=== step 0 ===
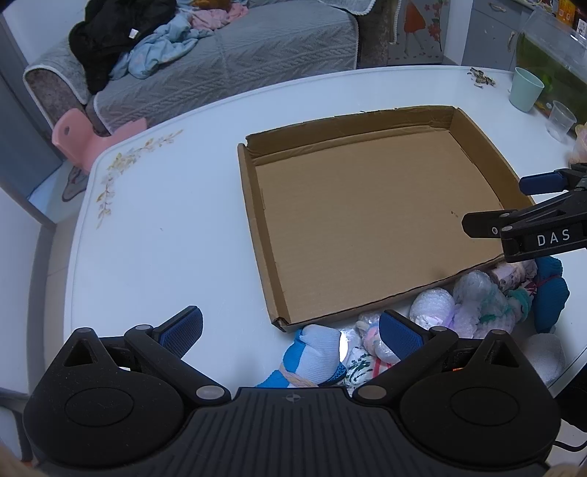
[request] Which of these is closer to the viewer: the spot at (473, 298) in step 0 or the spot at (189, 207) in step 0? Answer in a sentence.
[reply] That's the spot at (473, 298) in step 0.
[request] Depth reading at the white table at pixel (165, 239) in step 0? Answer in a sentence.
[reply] That's 12.4 inches.
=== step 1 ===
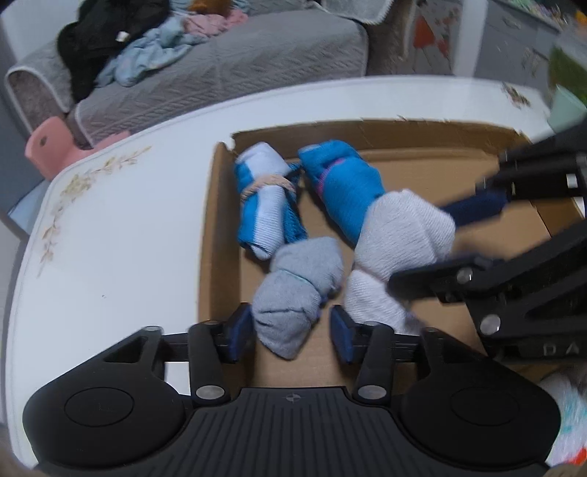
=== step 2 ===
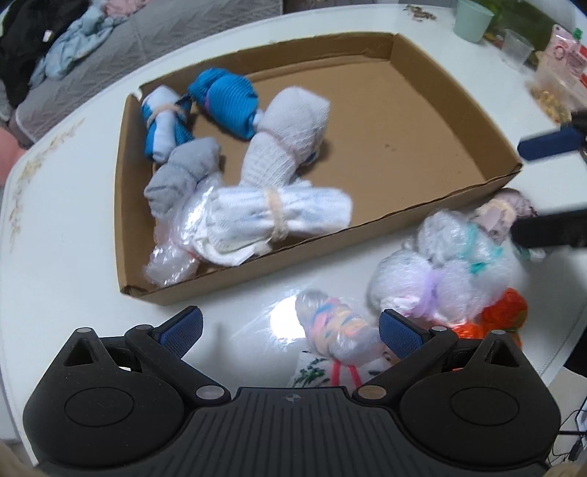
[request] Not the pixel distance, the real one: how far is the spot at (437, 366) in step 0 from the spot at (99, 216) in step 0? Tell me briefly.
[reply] Roughly 18.2 inches in a straight line.
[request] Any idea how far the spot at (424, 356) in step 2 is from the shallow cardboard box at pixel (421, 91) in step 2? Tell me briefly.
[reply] approx 11.7 inches
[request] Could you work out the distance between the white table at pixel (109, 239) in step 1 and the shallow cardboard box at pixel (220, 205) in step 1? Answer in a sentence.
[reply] I get 5.8 inches.
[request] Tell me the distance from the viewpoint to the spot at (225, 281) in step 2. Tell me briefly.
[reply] About 7.1 inches from the camera.
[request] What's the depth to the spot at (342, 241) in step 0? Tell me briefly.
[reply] 10.9 inches, roughly.
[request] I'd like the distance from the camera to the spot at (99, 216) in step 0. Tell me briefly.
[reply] Roughly 14.0 inches from the viewpoint.
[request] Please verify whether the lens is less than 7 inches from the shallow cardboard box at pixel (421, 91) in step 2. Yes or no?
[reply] no
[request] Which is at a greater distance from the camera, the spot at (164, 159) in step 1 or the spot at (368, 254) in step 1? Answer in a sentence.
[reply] I think the spot at (164, 159) in step 1.
